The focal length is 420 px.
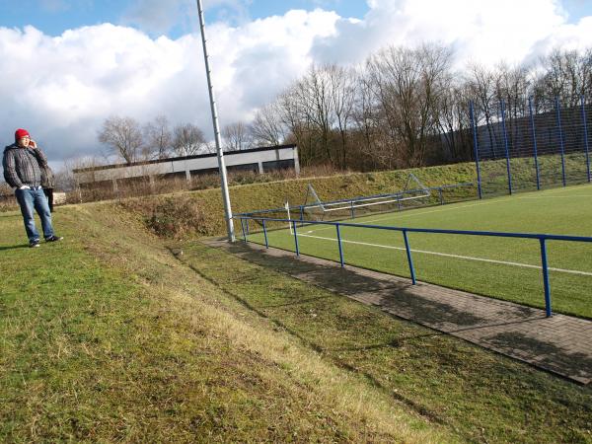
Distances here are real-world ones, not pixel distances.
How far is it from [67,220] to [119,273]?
9876 mm

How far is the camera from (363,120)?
52.8 metres

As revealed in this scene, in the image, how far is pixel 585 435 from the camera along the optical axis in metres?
2.88

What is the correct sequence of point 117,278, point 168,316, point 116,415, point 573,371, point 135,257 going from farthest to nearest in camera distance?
point 135,257 > point 117,278 > point 168,316 > point 573,371 > point 116,415

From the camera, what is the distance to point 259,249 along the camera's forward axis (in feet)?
46.0

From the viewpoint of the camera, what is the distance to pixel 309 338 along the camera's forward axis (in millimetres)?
5324

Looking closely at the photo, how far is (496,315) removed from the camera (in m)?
5.26

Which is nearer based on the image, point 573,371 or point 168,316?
point 573,371

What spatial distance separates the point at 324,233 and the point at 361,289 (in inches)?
373

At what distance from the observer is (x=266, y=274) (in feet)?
31.2

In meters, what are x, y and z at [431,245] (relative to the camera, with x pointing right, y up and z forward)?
(3.53, -0.60, 10.91)

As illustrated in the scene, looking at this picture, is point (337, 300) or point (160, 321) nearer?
point (160, 321)

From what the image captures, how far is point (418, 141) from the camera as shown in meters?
49.6

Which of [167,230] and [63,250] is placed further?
[167,230]

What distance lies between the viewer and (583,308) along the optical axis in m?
5.08

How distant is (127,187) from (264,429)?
25.7 metres

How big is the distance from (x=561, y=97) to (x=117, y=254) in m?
50.7

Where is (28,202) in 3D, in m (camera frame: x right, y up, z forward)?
(-4.69, 0.34, 7.34)

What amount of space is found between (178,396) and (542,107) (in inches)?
1740

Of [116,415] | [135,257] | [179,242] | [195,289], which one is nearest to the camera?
[116,415]

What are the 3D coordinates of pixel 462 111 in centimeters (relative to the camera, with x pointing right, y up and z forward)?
(2084, 1391, 5256)

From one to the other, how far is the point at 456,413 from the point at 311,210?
71.2 feet

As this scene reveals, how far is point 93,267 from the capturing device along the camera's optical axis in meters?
6.39
